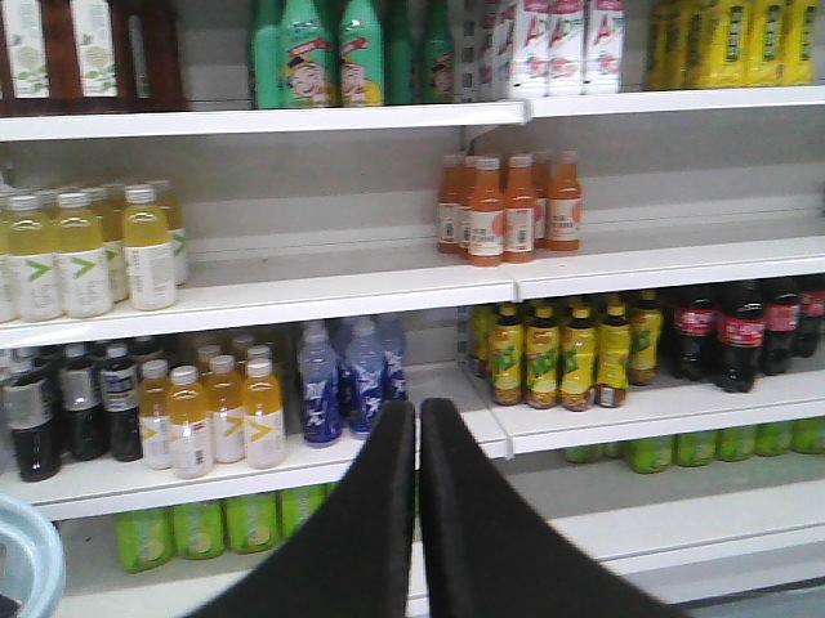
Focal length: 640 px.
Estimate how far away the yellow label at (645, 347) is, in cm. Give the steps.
Actual size ≈ 12.4 cm
Edge pixels: (645, 369), (646, 311)
Size in pixels = √((646 - 645)² + (369 - 311)²) = 58 px
Depth = focal length · actual size / size in pixels = 640 · 12.4 / 58 = 136.8 cm
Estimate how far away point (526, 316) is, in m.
1.262
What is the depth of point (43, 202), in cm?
95.1
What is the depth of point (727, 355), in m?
1.286
